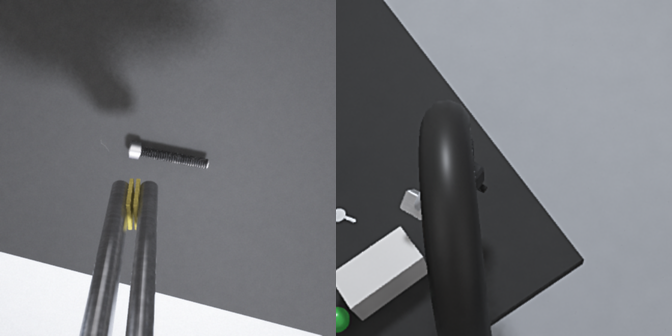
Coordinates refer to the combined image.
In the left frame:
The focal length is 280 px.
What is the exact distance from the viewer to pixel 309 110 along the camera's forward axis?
143mm

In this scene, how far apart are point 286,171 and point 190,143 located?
60 millimetres

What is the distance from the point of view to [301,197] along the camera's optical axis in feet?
0.58

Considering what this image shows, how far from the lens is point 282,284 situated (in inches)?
9.21

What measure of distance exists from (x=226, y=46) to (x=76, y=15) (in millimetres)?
64

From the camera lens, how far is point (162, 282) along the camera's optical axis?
23.0cm

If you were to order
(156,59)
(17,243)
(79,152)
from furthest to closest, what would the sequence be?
(17,243) > (79,152) > (156,59)

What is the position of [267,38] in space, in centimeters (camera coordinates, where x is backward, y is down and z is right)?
(-12.3, -5.6, 4.3)

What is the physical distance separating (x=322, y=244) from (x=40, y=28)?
0.713ft

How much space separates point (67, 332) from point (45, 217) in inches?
80.57

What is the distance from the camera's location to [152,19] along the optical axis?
118 mm

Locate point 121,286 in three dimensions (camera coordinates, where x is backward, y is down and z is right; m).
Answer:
(-1.556, 0.651, -0.254)

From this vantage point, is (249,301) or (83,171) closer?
(83,171)

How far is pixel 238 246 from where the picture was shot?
0.670ft

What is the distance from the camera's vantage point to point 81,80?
0.435 feet

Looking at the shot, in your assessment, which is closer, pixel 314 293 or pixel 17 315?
pixel 314 293

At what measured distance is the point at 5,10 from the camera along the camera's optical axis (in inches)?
4.54
